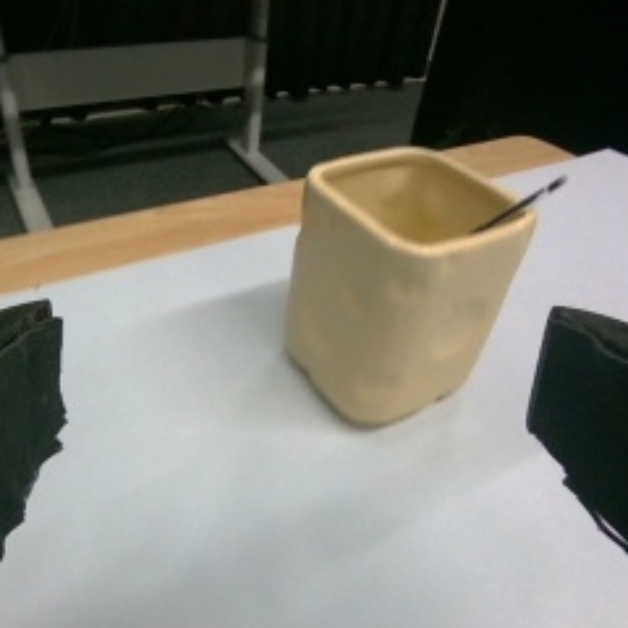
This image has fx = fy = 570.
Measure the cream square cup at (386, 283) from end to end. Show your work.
Real size ≈ 13.8 cm
Edge pixels: (332, 407), (442, 155)
Apparent size = √((442 − 332)² + (407 − 155)²) = 275 px
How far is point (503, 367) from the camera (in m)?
0.332
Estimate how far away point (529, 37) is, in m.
1.300
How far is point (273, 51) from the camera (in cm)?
226.8
